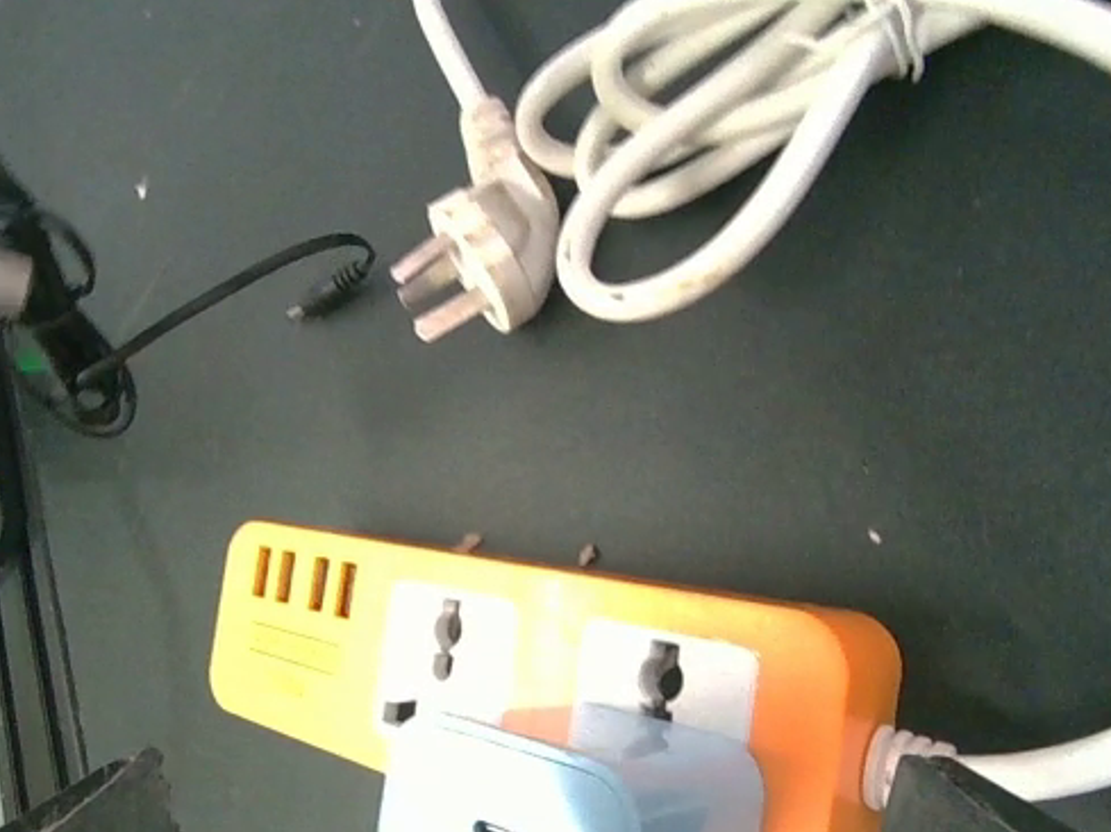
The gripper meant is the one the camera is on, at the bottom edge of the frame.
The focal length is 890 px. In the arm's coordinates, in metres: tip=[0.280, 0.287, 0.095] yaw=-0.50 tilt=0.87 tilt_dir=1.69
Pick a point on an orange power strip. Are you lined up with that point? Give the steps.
Orange power strip: at (335, 646)
Going straight down, the gripper lands at: (614, 791)
Gap right in the image ≈ -0.094 m
Gap up in the image ≈ 0.023 m
Image right, in the arm's axes = (cos(yaw), sin(yaw)) = (cos(-0.50), sin(-0.50)) = (0.878, -0.479)
Image up, in the arm's axes = (-sin(yaw), cos(yaw)) = (0.479, 0.878)
Move = gap right * image right + gap up * image up = -0.094 * (0.878, -0.479) + 0.023 * (0.479, 0.878) = (-0.072, 0.065) m
Target = tip + move = (0.280, 0.287) + (-0.072, 0.065) = (0.208, 0.352) m
Distance to move = sqrt((-0.072)^2 + 0.065^2) = 0.097 m
Lined up (within 0.02 m)? 0.097 >= 0.02, so no
